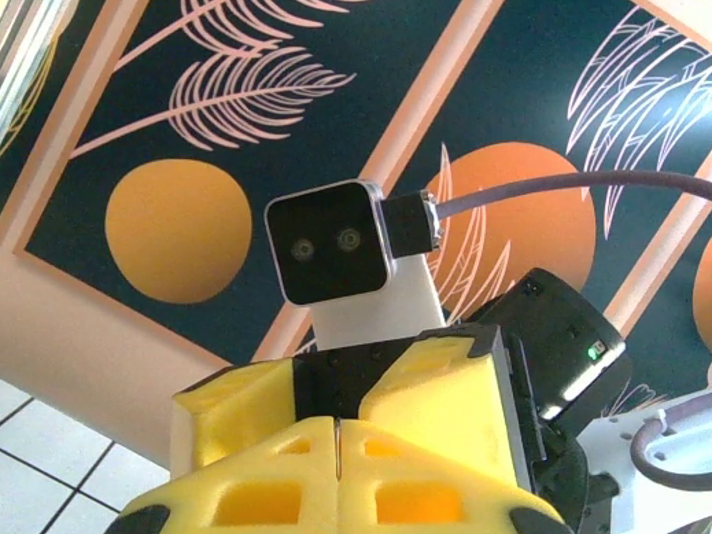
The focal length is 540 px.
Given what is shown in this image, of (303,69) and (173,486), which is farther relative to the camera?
(303,69)

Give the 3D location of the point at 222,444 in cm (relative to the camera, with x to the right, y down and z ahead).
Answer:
(-3.1, 4.1, 12.4)

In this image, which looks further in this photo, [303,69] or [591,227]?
[591,227]

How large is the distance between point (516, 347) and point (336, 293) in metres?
0.067

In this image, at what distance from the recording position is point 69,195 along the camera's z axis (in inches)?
24.75

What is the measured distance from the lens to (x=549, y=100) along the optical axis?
0.640 m

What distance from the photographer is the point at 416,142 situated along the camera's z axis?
0.641 metres

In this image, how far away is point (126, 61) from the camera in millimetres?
604

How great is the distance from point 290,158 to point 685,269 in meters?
0.507

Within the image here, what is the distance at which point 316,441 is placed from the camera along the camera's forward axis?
0.082m

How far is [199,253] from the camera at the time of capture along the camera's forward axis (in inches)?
25.65

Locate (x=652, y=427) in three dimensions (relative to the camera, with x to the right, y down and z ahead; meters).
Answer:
(0.167, 0.090, 0.315)

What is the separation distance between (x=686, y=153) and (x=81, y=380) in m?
0.788

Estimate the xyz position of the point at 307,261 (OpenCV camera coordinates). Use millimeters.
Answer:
(-18, -2, 204)

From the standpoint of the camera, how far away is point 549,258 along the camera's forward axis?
67.8 cm

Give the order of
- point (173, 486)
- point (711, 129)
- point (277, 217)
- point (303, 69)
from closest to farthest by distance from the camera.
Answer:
point (173, 486)
point (277, 217)
point (303, 69)
point (711, 129)

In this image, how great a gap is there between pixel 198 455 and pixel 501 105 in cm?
60.5

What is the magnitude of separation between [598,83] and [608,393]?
0.491m

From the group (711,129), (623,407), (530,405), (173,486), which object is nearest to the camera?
(173,486)

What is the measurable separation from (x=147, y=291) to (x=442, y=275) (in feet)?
1.192

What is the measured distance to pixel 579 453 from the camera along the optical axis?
274 millimetres

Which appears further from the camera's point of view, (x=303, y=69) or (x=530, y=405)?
(x=303, y=69)

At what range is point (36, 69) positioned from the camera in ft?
1.957
